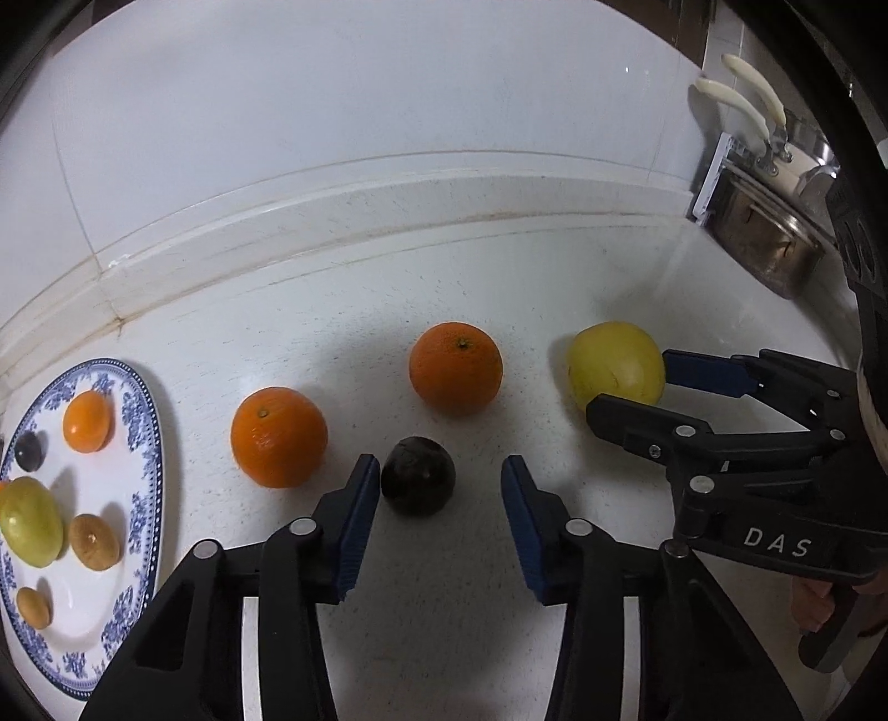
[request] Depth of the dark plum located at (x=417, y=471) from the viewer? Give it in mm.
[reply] 114
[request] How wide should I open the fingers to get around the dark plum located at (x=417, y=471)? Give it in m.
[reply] 0.026
